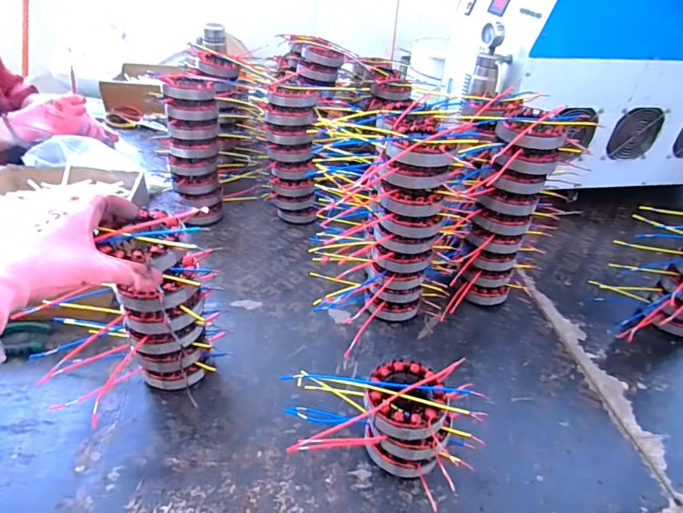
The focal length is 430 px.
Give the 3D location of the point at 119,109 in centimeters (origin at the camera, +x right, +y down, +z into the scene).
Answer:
(-59.3, -39.3, 116.0)

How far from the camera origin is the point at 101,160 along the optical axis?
0.822m

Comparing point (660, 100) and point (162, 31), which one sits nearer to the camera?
point (660, 100)

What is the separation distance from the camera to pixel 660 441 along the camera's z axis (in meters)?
0.527

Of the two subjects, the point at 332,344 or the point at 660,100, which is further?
the point at 660,100

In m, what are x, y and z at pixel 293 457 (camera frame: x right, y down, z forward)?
(-0.054, 0.224, 0.484)

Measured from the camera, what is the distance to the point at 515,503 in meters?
0.460

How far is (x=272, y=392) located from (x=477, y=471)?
0.257 metres

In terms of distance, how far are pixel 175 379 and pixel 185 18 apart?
69.84 inches

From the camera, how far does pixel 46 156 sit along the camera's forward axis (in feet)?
2.603

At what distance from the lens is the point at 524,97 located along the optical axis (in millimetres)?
672

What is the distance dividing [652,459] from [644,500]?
0.057m

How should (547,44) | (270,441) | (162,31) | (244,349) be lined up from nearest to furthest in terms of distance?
(270,441) < (244,349) < (547,44) < (162,31)

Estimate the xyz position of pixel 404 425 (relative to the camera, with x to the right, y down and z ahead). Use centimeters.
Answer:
(6.2, 16.5, 42.3)

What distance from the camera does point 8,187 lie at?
73.7 centimetres

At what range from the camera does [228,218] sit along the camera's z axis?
0.862 meters

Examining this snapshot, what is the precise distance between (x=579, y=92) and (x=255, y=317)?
73.7 centimetres

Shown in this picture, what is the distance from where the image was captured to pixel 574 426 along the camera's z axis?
0.534 meters

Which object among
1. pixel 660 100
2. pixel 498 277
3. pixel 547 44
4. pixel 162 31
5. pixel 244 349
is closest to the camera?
pixel 244 349

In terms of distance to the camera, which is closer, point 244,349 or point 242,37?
point 244,349

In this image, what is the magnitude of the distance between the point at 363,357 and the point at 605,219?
70.8cm

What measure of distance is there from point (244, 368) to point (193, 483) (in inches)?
6.09

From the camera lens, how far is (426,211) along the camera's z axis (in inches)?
21.48
